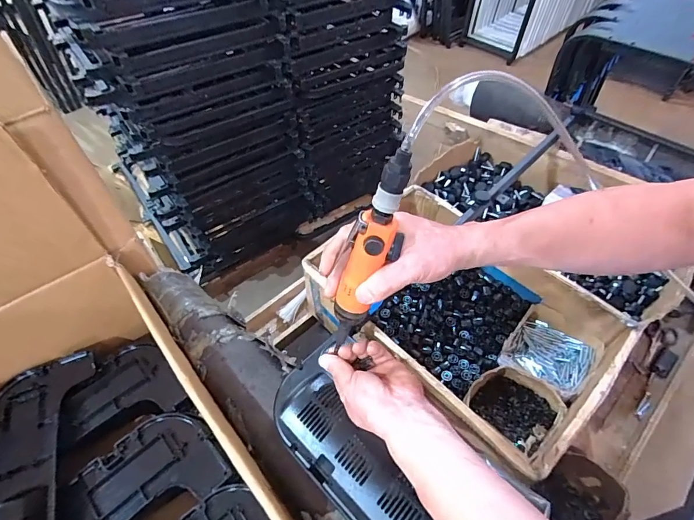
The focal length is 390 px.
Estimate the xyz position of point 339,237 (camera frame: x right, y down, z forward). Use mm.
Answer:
(-8, -23, 404)

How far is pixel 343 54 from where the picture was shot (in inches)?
53.78

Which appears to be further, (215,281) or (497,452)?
(215,281)

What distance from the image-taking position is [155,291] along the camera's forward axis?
69.6cm

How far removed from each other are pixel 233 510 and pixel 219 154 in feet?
3.725

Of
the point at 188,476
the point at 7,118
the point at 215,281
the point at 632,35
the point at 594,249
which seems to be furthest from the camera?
the point at 215,281

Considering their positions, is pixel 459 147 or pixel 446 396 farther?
pixel 459 147

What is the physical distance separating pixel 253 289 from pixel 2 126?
1.368 metres

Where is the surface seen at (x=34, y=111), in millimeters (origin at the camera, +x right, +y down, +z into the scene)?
(-398, -190, 499)

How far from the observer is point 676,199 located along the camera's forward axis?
0.372 metres

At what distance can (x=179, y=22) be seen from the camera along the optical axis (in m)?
1.057

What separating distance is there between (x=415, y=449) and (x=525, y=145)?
877 millimetres

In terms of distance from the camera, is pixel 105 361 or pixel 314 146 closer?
pixel 105 361

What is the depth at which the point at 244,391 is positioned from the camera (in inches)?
23.24

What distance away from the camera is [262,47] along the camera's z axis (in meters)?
1.184

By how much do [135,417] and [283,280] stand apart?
1.157 m

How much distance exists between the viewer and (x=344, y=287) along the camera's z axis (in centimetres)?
41.4

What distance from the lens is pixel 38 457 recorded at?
0.592 m

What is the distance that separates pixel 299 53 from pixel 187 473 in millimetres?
1174

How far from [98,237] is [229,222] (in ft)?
3.089

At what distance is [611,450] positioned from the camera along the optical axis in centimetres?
73.1

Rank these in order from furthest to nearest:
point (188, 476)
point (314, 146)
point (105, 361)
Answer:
1. point (314, 146)
2. point (105, 361)
3. point (188, 476)

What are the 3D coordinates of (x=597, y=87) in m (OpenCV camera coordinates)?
(0.779, -0.538, 1.204)
